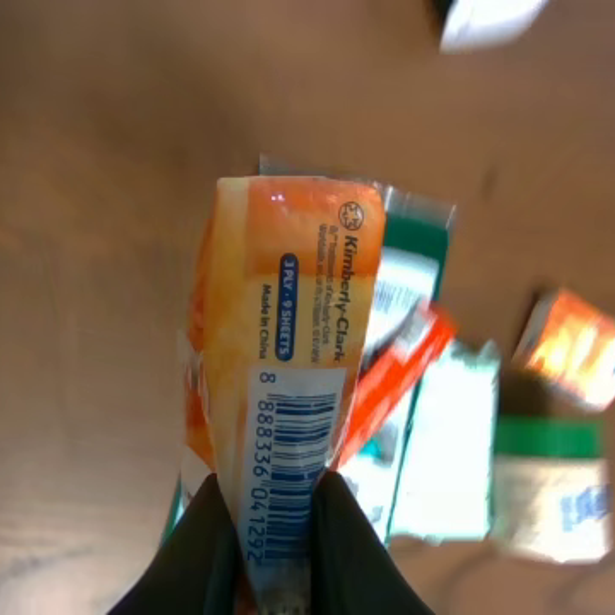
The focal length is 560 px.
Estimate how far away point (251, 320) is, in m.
0.074
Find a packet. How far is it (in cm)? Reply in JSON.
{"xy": [294, 233], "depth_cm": 7.1}
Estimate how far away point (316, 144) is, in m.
0.402
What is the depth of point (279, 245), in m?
0.071
